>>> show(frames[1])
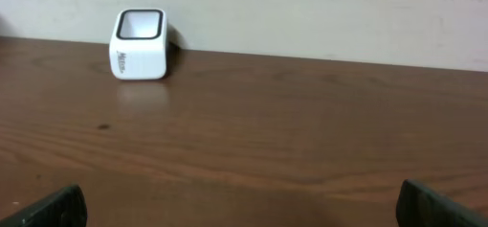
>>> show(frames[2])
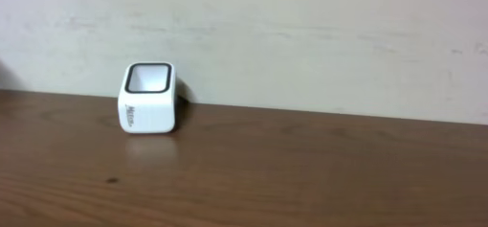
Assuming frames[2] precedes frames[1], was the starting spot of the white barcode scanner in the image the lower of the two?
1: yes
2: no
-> 1
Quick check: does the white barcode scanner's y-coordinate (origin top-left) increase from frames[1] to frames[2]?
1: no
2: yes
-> 2
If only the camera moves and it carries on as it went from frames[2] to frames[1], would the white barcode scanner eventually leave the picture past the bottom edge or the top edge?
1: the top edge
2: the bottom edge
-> 1
